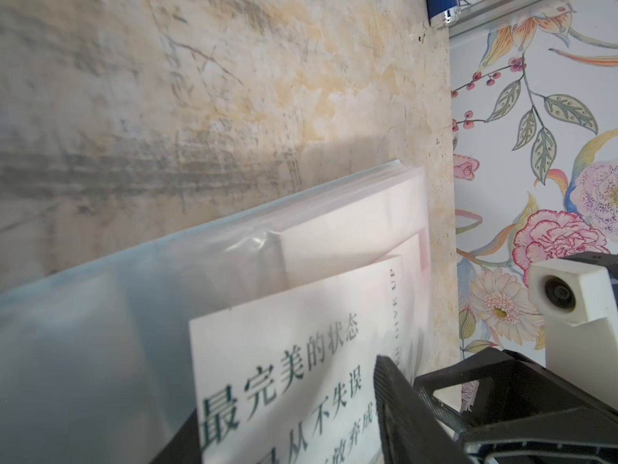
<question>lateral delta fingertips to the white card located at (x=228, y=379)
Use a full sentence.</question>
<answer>The lateral offset of the white card located at (x=228, y=379) from the gripper fingertips is 2.2 cm to the left.</answer>
